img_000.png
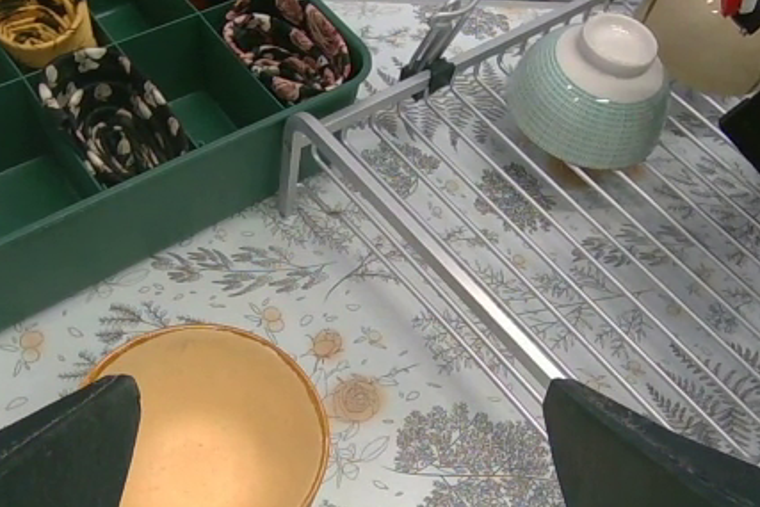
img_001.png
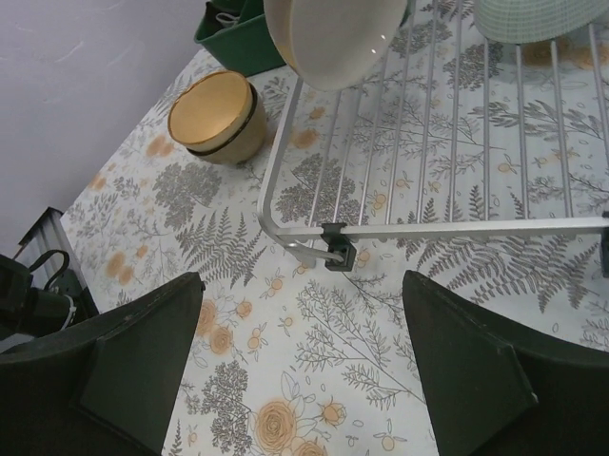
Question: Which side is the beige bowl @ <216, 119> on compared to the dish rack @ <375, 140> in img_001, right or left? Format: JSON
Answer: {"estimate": "left"}

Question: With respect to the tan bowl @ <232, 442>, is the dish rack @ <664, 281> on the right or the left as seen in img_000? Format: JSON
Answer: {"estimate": "right"}

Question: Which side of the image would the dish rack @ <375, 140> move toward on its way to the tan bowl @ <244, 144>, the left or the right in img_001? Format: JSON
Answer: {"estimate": "left"}

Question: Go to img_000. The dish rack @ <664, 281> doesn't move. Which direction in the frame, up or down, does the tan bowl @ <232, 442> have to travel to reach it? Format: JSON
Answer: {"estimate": "up"}

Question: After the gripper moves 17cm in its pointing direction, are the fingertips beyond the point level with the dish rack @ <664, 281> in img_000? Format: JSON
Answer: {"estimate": false}

